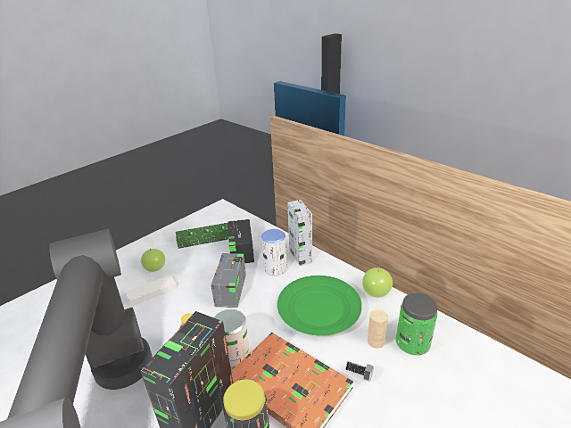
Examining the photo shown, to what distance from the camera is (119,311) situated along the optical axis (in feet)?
2.757

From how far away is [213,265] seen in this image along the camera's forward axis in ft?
4.009

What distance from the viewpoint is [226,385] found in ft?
2.688

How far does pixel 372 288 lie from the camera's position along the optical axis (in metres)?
1.046

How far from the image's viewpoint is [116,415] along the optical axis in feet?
2.710

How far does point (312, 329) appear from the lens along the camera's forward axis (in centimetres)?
98.4

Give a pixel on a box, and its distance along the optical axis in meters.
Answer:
[228, 280], 1.047 meters

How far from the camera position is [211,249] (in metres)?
1.290

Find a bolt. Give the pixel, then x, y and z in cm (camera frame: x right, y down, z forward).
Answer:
[360,370], at (15.8, 32.9, 86.9)

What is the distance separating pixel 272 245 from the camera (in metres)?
1.110

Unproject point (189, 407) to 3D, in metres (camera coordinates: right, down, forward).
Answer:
(-0.165, 0.334, 0.711)

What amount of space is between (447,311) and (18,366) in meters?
1.226

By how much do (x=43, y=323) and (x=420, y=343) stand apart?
2.378 ft

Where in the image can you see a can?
(235,334)

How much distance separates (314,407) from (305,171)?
3.129 feet

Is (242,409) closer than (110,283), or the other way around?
(242,409)

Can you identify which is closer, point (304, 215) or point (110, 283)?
point (110, 283)

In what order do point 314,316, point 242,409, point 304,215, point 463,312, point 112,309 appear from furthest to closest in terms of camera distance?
point 463,312, point 304,215, point 314,316, point 112,309, point 242,409

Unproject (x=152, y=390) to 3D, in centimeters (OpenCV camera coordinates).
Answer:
(-22.1, 29.4, 68.6)

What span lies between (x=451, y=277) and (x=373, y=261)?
0.971 feet
